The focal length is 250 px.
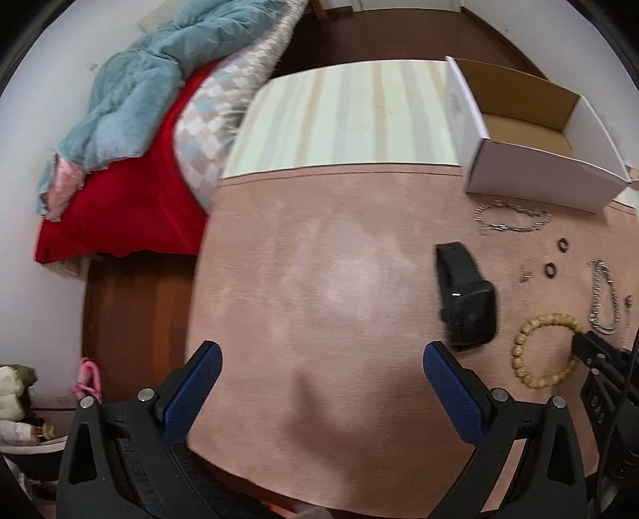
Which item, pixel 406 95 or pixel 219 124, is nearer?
pixel 406 95

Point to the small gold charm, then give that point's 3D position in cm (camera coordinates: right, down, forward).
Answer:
(523, 277), at (16.6, 0.5, 15.0)

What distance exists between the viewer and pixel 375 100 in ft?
0.767

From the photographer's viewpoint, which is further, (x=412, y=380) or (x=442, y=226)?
(x=442, y=226)

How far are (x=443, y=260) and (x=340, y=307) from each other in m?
0.086

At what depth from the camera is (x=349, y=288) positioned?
0.192 m

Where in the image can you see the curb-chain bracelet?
(602, 295)

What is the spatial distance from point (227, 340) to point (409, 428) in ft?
0.574

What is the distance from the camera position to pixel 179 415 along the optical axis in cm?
6.3

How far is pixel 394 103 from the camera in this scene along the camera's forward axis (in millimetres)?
225

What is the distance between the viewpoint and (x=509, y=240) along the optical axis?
0.161 m

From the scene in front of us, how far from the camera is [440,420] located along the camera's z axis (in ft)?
0.476

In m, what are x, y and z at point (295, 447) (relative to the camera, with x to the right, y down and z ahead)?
(-0.022, 0.152, 0.170)

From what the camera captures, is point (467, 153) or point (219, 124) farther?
point (219, 124)

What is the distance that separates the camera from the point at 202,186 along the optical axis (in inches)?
13.31

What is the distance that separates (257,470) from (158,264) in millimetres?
998

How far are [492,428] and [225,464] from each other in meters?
0.252

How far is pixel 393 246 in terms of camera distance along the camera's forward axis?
0.190 meters

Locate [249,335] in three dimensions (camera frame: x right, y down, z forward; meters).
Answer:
(-0.064, 0.057, 0.206)

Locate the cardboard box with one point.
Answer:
[538, 179]
